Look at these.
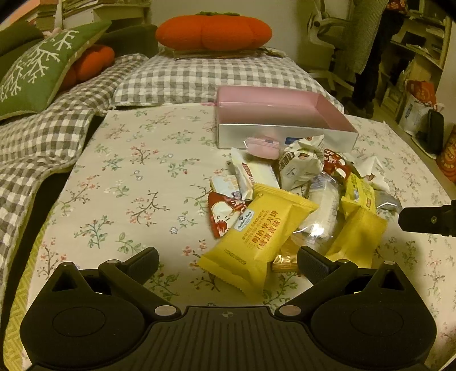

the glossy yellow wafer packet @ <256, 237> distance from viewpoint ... 18 cm
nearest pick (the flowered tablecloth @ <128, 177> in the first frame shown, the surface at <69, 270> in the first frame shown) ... The surface at <69, 270> in the first frame shown
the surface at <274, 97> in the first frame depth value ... 46 cm
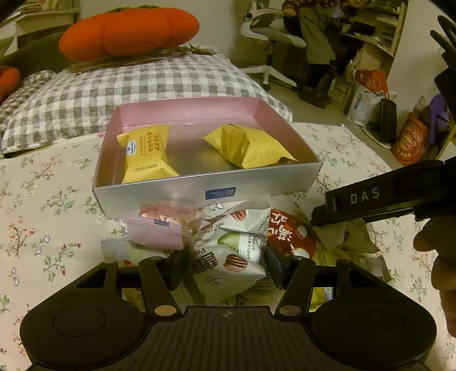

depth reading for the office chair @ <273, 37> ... 120 cm
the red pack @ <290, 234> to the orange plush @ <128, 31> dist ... 45 cm
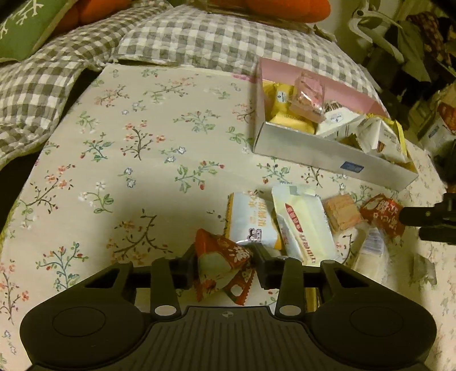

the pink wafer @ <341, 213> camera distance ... 19 cm
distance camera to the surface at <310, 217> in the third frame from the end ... 22 cm
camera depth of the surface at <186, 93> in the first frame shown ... 45 cm
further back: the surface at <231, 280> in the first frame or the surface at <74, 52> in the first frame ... The surface at <74, 52> in the first frame
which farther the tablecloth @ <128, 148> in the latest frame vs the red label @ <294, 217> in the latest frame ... The tablecloth
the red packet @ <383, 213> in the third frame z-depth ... 19 cm
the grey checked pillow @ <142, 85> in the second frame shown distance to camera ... 31 cm
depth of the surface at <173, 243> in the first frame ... 22 cm
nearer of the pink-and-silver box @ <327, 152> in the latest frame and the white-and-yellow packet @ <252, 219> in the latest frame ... The white-and-yellow packet
